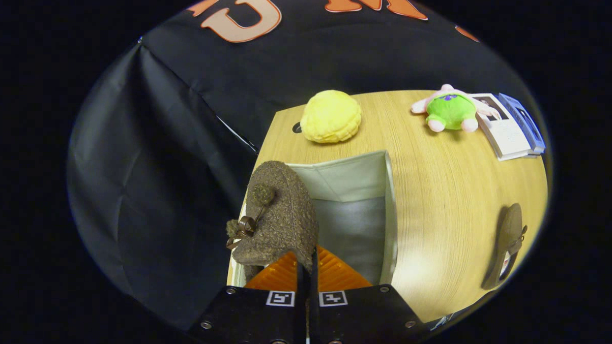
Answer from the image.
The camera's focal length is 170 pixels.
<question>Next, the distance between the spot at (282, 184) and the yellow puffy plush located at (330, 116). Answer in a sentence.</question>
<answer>The distance separating the spot at (282, 184) and the yellow puffy plush located at (330, 116) is roughly 26.0 centimetres.</answer>
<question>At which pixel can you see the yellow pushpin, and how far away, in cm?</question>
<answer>There isn't a yellow pushpin in this view.</answer>
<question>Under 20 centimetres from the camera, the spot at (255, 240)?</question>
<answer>Yes.</answer>
